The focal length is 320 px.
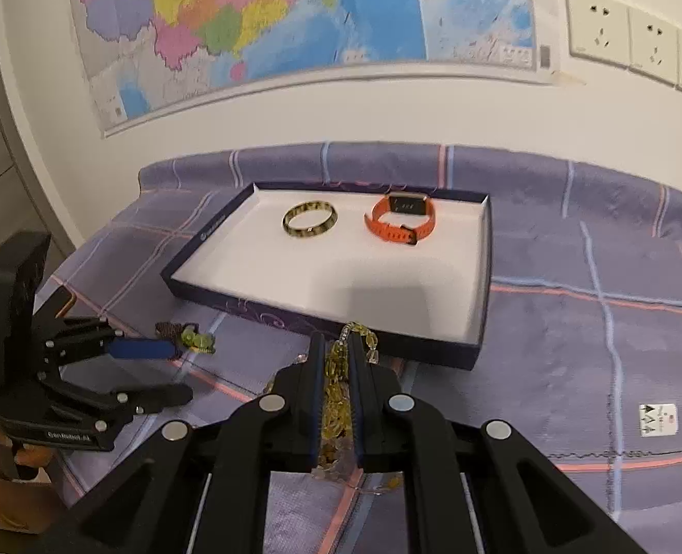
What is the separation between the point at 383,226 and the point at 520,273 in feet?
0.454

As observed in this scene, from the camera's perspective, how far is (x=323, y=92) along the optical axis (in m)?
0.382

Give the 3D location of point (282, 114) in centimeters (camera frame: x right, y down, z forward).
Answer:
(-8.8, -24.5, 42.6)

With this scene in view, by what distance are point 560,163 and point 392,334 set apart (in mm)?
321

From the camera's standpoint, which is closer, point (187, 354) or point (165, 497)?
point (165, 497)

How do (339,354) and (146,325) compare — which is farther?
(146,325)

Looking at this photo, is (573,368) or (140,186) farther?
(140,186)

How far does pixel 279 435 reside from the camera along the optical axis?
0.072 m

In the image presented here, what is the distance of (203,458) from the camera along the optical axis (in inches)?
2.54

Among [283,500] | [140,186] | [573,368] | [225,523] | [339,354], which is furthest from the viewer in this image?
[140,186]

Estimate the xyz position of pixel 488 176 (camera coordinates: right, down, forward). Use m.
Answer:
(0.186, -0.124, 0.352)

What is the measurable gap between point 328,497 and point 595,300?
25.8 cm

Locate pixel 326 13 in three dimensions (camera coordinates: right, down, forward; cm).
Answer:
(-1.6, -32.9, 29.3)

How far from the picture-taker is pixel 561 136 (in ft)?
0.969

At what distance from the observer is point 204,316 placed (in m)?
0.280

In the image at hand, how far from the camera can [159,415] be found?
0.206 meters

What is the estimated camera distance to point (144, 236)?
412mm

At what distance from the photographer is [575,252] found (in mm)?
250

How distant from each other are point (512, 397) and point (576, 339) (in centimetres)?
7.6

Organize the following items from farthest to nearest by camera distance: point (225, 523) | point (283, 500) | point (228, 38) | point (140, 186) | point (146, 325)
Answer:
1. point (140, 186)
2. point (228, 38)
3. point (146, 325)
4. point (283, 500)
5. point (225, 523)

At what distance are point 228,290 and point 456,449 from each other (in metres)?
0.273

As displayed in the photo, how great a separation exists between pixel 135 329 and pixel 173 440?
0.280 m

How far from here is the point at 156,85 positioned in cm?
45.0
